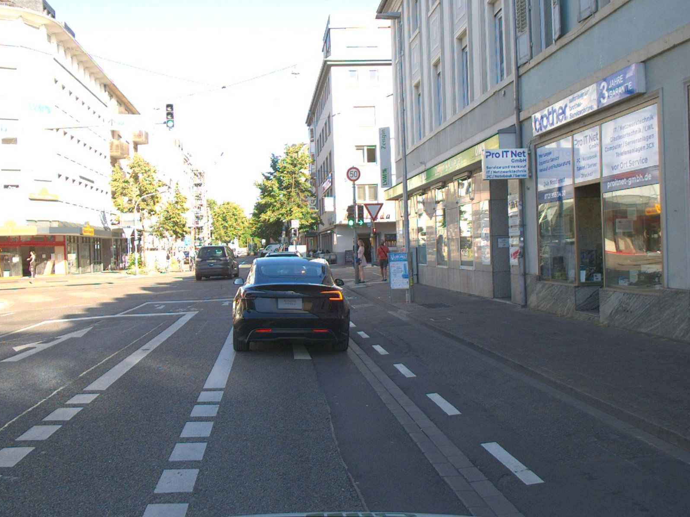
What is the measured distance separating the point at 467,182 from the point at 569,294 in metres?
6.36

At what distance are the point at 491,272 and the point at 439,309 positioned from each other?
2.48 meters

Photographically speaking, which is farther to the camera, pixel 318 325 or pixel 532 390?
pixel 318 325

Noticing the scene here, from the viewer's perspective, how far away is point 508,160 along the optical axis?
14.8 meters

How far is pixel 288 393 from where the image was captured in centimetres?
774

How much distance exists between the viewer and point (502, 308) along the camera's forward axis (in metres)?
15.5

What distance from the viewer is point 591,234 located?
48.5 feet

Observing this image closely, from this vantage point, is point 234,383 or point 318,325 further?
point 318,325

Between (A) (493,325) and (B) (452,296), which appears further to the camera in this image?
(B) (452,296)

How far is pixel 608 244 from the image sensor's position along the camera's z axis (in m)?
14.8

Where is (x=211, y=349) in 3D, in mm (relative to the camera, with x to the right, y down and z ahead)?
(-2217, 1439, 11556)

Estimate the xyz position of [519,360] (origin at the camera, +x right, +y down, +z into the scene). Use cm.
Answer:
(218, 122, 881)

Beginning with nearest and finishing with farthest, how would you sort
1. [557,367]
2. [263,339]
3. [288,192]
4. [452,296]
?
[557,367] < [263,339] < [452,296] < [288,192]

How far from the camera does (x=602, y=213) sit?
14.8 m

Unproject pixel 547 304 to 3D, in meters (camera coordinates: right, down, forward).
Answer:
(4.11, 0.89, 14.26)

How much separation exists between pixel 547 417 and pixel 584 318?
22.5ft

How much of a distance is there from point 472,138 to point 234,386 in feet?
41.1

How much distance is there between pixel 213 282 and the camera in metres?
34.6

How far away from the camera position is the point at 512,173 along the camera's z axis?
48.6 feet

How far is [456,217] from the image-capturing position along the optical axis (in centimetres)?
2088

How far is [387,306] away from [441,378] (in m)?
9.79

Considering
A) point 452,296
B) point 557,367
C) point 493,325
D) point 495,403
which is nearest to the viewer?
point 495,403

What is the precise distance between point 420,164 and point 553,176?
469 inches
